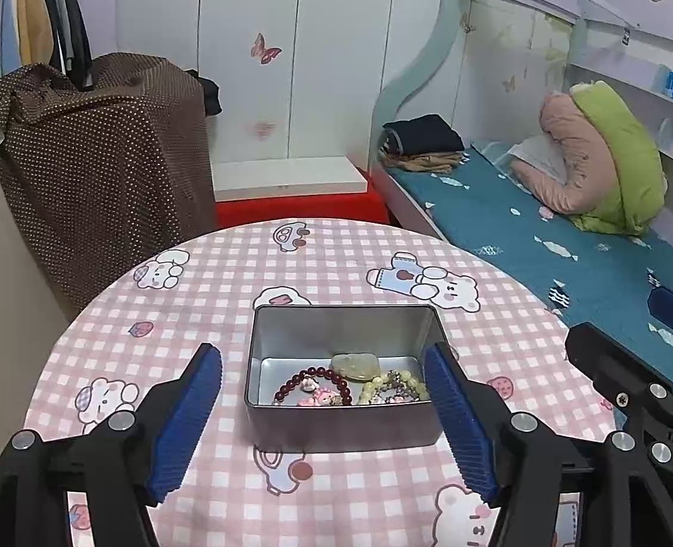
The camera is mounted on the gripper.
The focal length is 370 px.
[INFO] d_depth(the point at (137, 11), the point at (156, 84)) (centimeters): 25.1
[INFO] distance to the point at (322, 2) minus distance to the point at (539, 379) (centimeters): 89.6
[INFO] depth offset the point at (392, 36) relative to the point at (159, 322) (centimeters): 101.0
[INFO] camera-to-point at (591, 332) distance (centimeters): 11.3
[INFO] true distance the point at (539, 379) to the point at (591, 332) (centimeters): 24.6
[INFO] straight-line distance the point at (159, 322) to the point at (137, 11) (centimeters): 141.6
